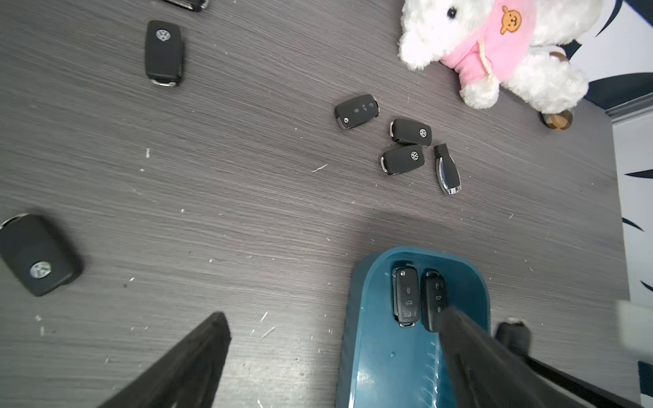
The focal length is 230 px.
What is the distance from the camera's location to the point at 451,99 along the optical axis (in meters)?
0.399

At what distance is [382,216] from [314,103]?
0.174m

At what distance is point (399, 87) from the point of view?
1.199ft

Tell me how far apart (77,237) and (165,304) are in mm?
98

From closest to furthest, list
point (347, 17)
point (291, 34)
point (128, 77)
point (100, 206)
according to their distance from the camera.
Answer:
point (100, 206) → point (128, 77) → point (291, 34) → point (347, 17)

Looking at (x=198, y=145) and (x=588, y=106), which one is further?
(x=588, y=106)

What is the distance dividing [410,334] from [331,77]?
0.345 m

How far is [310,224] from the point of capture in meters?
0.284

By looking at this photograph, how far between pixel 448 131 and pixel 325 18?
0.257 m

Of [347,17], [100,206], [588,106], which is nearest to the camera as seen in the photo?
[100,206]

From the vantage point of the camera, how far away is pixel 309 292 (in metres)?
0.270

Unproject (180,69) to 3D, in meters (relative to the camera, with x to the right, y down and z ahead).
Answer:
(-0.170, -0.135, 0.257)

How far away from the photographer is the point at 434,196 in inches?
13.89

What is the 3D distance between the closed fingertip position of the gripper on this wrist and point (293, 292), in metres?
0.183

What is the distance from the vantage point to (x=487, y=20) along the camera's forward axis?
324mm

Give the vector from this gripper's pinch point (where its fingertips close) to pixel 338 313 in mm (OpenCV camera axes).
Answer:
(9, 82, 181)

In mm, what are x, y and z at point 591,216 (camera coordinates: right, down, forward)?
(541, 37, 474)

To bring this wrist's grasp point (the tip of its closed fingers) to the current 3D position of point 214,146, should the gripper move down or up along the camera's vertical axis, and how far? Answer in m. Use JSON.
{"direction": "up", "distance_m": 0.106}

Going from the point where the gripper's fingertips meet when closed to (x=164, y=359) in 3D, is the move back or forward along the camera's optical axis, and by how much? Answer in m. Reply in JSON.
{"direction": "back", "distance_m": 0.027}

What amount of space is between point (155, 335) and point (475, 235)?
0.432 metres

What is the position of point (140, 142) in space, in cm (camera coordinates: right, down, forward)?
(-20.2, -5.4, 24.1)

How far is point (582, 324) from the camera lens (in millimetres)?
408

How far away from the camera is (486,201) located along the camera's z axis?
0.386 m

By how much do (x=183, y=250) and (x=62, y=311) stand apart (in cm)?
10.1

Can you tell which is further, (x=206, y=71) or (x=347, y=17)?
(x=347, y=17)

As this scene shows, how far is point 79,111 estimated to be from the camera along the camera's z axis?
22.9 centimetres

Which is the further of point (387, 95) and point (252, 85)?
point (387, 95)
